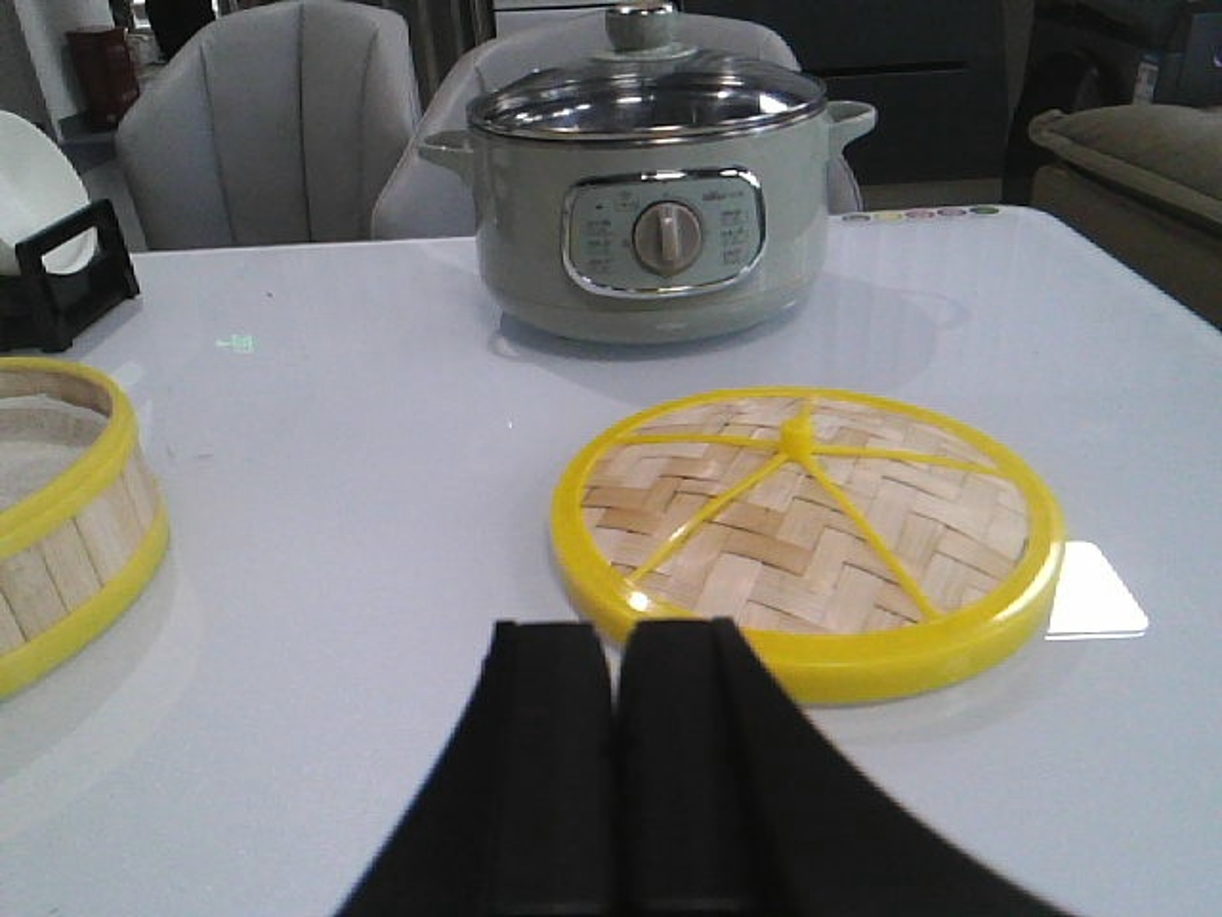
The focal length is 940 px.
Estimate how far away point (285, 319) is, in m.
0.709
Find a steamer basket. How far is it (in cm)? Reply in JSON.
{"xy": [83, 539], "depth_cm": 38.7}
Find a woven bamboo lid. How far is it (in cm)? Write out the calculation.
Position in the image: (881, 545)
Edges: (559, 488), (1053, 594)
Apparent span = sqrt((1053 - 559)^2 + (594 - 488)^2) = 505 px
Actual span: about 21.0 cm
Depth = focal length * actual span / apparent span = 940 * 21.0 / 505 = 39.1 cm
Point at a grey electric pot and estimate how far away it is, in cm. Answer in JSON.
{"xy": [646, 180], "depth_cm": 53.9}
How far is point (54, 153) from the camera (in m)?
0.723
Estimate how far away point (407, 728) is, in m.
0.341
